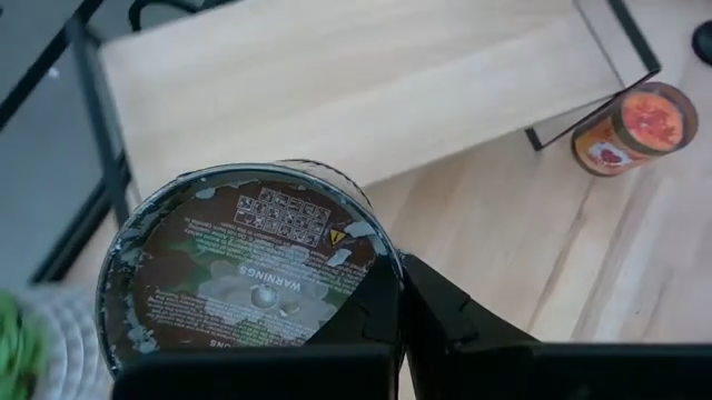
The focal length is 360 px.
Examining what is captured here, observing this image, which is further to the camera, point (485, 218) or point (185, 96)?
point (485, 218)

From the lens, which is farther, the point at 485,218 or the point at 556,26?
the point at 485,218

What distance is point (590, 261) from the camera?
41.7 cm

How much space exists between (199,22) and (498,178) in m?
0.357

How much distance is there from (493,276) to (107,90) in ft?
1.392

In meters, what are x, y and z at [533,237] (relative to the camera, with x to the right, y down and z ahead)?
(0.206, 0.040, 0.423)

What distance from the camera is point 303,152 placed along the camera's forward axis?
28.9 centimetres

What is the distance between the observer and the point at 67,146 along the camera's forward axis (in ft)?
4.466

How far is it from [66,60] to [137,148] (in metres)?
1.601

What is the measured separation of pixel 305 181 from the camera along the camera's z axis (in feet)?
0.344

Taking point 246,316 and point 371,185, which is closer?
point 246,316

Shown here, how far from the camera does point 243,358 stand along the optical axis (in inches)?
1.38

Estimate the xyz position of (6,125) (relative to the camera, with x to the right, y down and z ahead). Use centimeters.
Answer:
(-135.9, -30.4, 137.4)

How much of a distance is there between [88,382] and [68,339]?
0.052m

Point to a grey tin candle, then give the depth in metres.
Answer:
[240,267], 0.112 metres

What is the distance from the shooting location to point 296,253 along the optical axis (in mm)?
111

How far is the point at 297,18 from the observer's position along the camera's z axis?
0.313 meters

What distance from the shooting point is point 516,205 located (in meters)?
0.431
